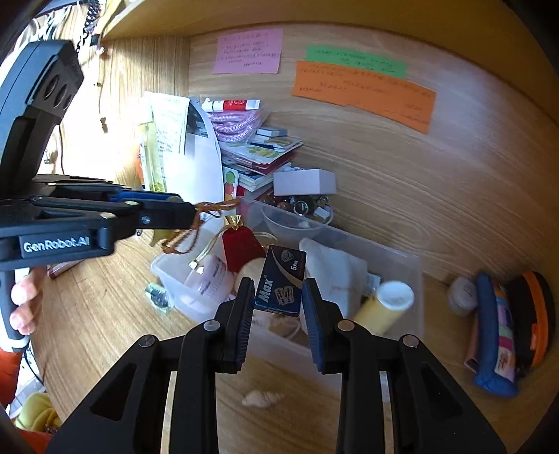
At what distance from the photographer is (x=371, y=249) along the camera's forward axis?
0.800 ft

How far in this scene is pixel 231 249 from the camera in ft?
0.799

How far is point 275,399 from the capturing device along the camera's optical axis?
0.160m

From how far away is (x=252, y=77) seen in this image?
0.303 metres

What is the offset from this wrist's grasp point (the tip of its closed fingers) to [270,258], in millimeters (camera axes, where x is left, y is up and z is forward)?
(5, 19, 10)

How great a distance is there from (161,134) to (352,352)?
1.090ft

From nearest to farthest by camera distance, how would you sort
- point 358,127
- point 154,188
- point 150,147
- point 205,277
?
1. point 205,277
2. point 358,127
3. point 150,147
4. point 154,188

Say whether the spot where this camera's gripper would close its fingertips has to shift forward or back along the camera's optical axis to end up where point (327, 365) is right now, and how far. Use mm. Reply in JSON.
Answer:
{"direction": "back", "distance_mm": 67}

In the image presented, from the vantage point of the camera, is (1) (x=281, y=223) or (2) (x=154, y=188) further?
(2) (x=154, y=188)

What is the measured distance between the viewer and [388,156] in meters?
0.264

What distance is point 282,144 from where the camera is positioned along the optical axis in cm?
28.7

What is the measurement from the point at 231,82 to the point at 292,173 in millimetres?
229

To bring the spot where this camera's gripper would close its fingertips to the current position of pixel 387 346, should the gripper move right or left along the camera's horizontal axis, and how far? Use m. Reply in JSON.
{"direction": "right", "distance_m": 0.041}

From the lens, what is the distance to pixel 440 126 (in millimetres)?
199

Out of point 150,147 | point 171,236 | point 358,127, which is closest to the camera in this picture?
point 171,236

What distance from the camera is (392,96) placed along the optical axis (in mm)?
216

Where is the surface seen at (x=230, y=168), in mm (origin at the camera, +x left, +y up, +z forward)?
(62, 87, 282)

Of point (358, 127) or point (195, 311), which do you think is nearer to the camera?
point (195, 311)

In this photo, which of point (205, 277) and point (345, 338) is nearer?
point (345, 338)

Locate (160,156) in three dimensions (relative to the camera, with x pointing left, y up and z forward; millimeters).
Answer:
(203, 133, 326)

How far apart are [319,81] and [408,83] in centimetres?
13.1

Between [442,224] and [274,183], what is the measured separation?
26.7 centimetres

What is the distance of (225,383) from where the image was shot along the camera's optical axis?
0.169m

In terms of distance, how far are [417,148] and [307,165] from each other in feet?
0.582

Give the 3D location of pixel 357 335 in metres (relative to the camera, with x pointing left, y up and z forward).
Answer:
(-0.030, -0.038, 0.069)

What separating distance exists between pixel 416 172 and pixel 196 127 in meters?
0.309

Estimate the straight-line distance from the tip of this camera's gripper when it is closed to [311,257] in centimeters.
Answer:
6.1
